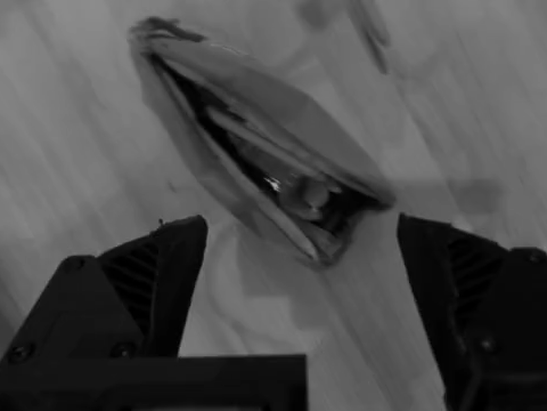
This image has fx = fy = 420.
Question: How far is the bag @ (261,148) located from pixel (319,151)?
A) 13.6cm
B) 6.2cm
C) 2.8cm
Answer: B)

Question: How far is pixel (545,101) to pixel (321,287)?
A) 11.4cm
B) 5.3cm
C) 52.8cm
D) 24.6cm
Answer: D)

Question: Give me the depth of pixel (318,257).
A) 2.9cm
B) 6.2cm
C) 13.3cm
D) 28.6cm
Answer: D)

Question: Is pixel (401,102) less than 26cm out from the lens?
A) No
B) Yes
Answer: A)

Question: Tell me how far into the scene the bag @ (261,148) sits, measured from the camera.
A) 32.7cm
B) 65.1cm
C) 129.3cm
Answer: A)

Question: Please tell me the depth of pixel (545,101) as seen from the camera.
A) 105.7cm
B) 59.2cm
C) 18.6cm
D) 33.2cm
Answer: D)

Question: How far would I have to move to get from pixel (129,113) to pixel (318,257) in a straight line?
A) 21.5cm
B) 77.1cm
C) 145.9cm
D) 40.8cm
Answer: A)

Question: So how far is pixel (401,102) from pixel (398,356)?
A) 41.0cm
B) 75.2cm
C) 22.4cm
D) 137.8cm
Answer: C)

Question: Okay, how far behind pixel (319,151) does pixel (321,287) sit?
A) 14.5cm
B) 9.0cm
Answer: B)

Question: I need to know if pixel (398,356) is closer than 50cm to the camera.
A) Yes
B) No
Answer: A)

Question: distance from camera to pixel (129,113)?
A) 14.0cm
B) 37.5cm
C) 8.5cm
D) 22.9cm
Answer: B)

